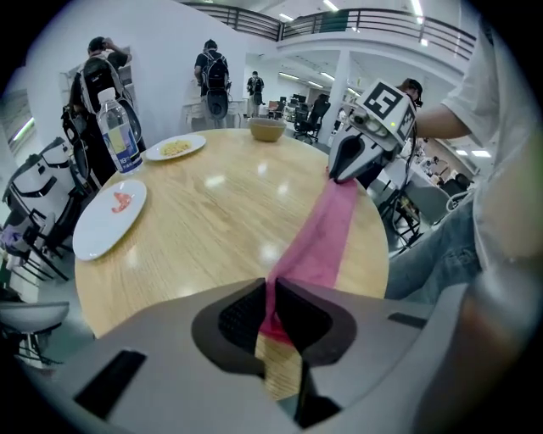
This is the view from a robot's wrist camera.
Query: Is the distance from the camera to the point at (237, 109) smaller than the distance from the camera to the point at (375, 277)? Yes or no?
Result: No
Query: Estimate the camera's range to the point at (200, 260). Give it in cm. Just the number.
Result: 11.5
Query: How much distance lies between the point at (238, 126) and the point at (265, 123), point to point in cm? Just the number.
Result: 251.1
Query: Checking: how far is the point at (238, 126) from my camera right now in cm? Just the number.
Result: 224.3
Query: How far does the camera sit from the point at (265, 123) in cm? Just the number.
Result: 34.9
